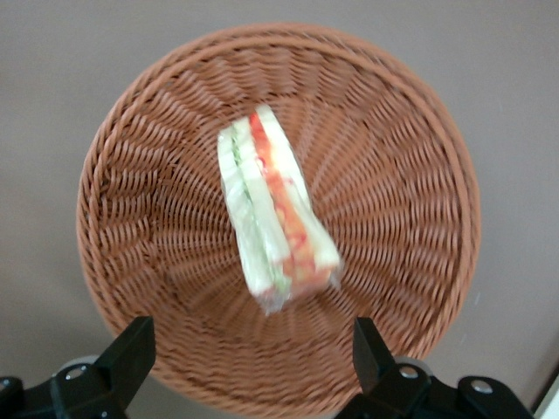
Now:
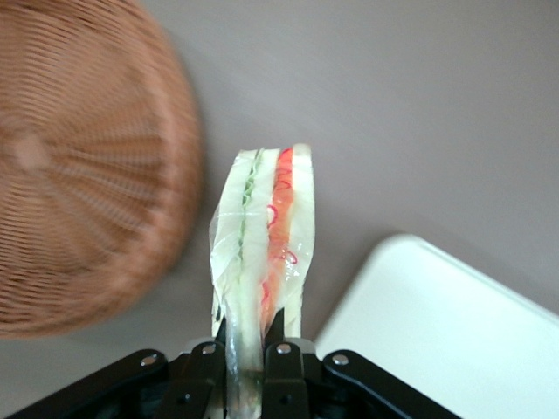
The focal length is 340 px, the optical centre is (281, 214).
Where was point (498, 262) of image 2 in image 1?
out of view
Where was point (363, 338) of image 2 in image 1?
out of view
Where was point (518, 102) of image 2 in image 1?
out of view
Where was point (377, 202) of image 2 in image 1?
out of view
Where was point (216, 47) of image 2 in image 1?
[449, 104]
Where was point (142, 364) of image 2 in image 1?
on the gripper
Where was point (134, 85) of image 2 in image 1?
[380, 152]
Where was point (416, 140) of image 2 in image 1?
out of view
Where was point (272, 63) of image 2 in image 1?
[504, 111]
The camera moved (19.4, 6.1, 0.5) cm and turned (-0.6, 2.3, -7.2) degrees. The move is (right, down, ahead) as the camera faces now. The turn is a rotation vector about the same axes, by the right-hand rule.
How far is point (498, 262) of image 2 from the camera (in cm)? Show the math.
Match in image 1: out of view, so can't triangulate
Depth ≈ 32.2 cm
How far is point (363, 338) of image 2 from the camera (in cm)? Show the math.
Match in image 1: out of view, so can't triangulate
Depth ≈ 33.1 cm
